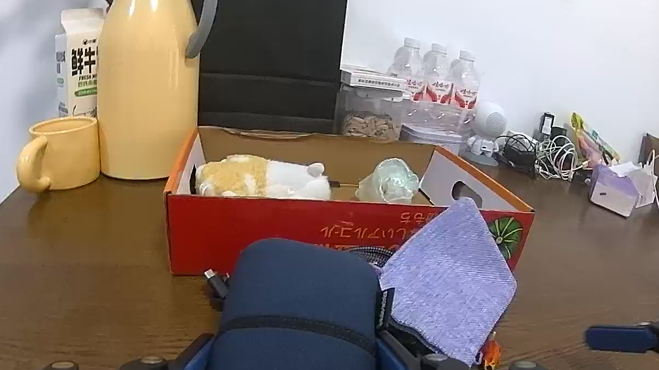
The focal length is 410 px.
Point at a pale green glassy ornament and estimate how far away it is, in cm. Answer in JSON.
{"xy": [393, 180], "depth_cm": 43.6}
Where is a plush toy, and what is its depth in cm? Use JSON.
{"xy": [265, 177], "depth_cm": 40.3}
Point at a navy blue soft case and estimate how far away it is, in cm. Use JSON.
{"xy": [299, 327], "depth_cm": 12.5}
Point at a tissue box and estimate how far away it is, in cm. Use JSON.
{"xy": [620, 188], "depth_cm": 62.0}
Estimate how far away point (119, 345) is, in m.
0.24
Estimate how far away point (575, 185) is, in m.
0.76
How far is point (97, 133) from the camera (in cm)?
47.4
